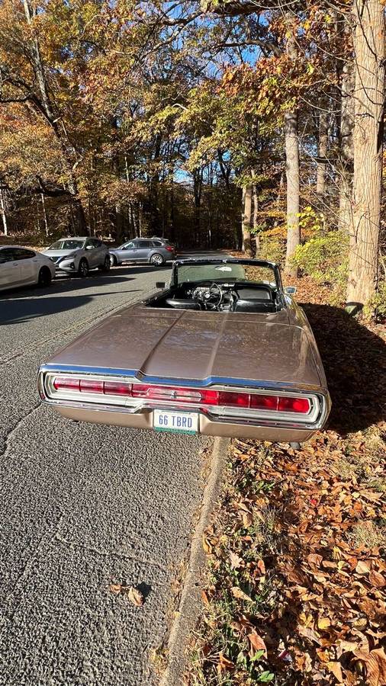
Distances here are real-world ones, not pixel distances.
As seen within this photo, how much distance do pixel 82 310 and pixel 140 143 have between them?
24657mm

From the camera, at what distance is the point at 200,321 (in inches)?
124

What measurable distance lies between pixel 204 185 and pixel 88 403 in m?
47.9

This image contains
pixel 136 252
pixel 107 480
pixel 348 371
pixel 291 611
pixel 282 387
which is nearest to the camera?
pixel 291 611

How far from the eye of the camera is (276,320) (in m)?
3.13

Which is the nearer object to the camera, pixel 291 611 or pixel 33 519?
pixel 291 611

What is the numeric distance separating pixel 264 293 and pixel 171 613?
11.1 ft

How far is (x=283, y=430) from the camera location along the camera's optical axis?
213 centimetres

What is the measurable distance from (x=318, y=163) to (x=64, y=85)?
19502 mm

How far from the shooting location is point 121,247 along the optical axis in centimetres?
2083

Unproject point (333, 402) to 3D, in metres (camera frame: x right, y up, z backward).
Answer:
(1.33, -0.57, -3.48)

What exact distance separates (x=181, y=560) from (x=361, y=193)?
5.72 m

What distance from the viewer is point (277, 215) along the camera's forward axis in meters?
16.9

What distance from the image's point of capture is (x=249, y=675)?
1.37 metres

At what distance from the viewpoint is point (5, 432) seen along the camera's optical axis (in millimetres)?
3143

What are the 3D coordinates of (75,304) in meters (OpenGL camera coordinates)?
(-2.77, 0.91, -8.71)

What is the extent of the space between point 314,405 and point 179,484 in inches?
43.9

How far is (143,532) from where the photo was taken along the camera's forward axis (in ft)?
7.05

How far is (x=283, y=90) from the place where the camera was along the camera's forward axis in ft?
26.0

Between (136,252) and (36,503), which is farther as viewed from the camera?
(136,252)

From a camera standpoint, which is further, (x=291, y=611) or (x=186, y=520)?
(x=186, y=520)

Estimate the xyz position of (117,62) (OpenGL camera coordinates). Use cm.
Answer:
(-189, 701, -920)

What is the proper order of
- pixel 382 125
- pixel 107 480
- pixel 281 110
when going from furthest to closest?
pixel 281 110 → pixel 382 125 → pixel 107 480
